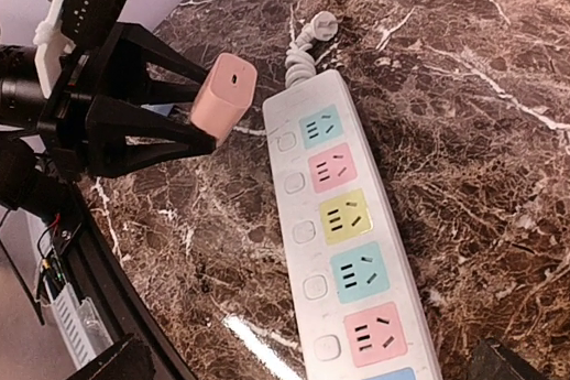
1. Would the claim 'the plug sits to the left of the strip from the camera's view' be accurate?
Yes.
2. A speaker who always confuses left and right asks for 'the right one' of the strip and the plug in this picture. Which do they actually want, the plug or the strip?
The plug.
